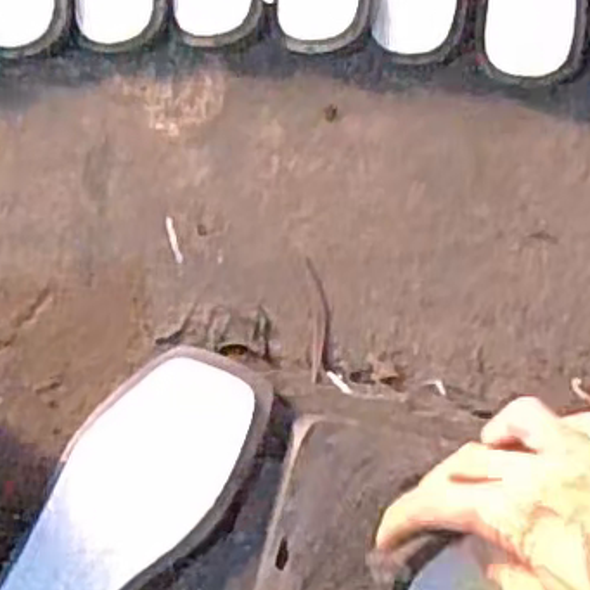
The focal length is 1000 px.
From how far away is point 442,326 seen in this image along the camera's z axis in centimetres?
62.9

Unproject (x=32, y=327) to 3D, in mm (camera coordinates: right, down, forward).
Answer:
(-163, 21, 611)

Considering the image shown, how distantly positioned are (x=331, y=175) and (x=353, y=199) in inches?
0.86

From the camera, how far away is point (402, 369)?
0.613m

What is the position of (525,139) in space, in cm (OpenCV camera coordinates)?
(15.0, -10.2, 67.0)

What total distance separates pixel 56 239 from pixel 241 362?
0.478ft

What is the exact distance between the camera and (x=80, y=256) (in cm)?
62.8

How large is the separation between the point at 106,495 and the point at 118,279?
5.48 inches

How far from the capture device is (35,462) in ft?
1.926

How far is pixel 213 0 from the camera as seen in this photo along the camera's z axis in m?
0.677

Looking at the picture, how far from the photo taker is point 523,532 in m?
0.427

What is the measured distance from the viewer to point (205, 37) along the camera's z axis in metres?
0.671

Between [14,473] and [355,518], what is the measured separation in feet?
0.658

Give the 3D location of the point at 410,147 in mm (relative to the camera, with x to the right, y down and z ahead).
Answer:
(76, -97, 662)

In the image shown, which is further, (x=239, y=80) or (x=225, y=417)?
(x=239, y=80)

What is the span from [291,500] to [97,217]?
222 mm

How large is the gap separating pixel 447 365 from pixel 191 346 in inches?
6.13

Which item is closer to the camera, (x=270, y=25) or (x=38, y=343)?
(x=38, y=343)

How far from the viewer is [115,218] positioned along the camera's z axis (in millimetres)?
638

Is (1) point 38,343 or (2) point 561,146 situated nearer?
(1) point 38,343

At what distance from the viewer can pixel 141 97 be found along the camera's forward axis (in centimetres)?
66.7
